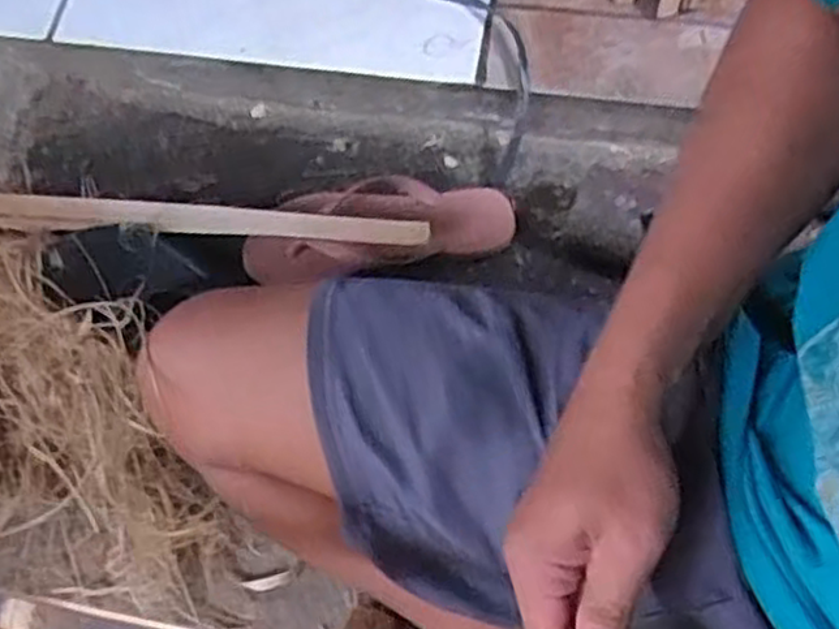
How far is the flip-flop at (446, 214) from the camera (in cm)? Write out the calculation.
Edge pixels: (244, 247), (513, 207)
Actual size ~ 23.8 cm
Size in the image = sqrt((513 - 244)**2 + (247 - 207)**2) = 272 px
Focal length ~ 890 px
Distance = focal length * actual size / size in the image = 890 * 23.8 / 272 = 77.9 cm
